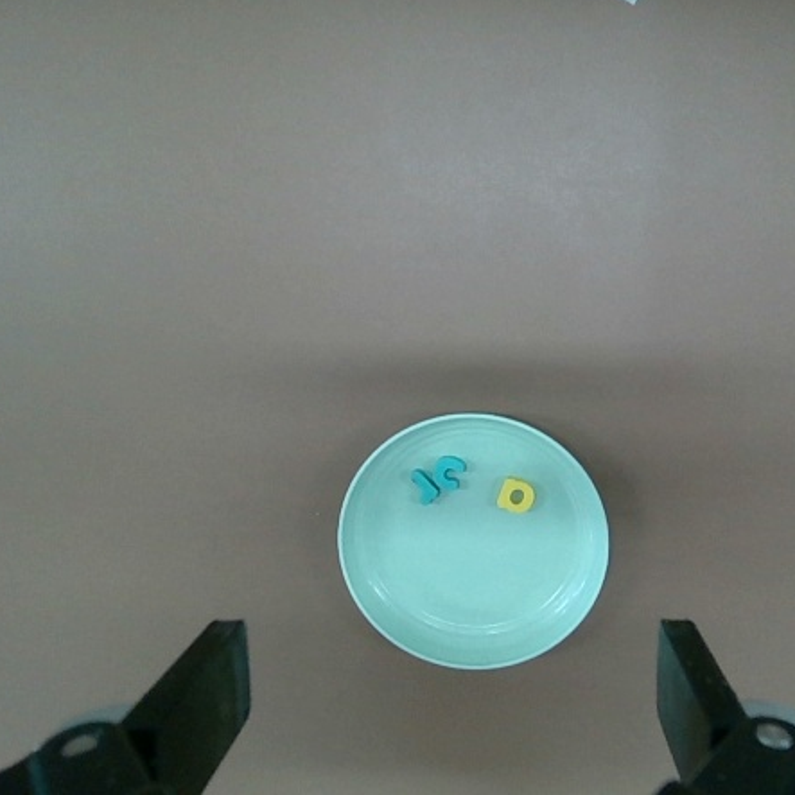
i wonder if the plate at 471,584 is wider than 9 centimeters Yes
